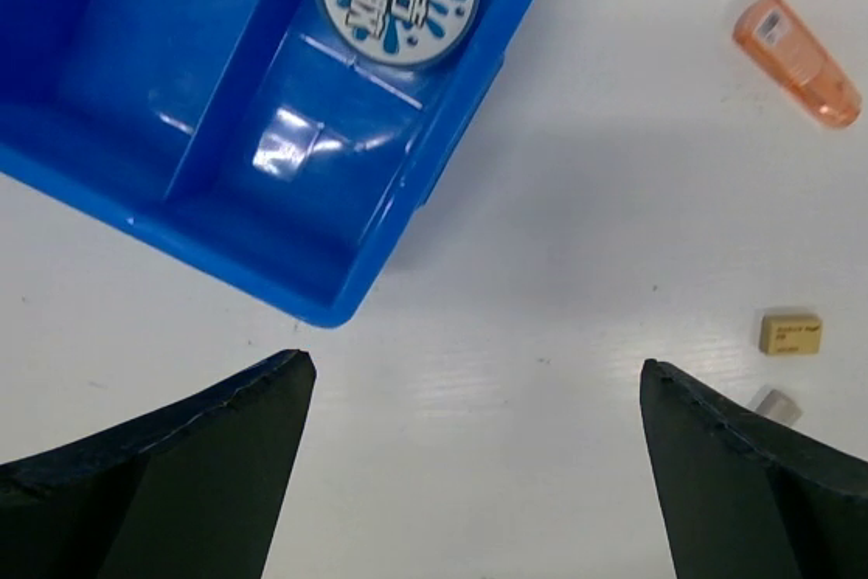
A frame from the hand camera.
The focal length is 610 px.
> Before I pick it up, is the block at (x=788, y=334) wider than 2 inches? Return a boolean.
false
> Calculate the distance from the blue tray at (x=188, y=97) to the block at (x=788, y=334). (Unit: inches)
13.9 inches
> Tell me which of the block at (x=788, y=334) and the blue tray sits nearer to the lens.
the blue tray
